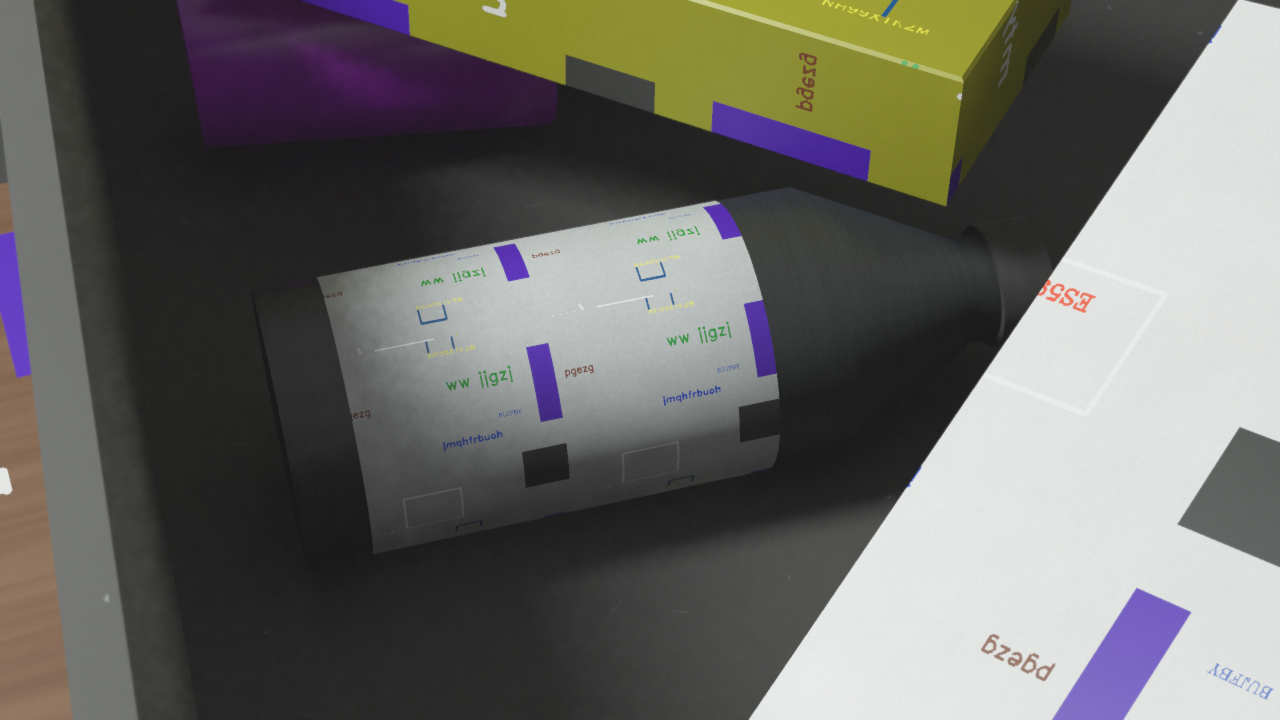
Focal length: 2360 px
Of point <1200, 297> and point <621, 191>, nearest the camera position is point <1200, 297>.
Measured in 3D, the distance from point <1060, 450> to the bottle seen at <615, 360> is 10.4 cm.
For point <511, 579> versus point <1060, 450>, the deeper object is point <511, 579>.
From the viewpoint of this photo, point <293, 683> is 52.8 cm away.
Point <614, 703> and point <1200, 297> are 15.5 cm apart.
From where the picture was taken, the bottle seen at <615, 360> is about 52.1 cm away.
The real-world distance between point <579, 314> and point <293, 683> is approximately 10.5 cm.
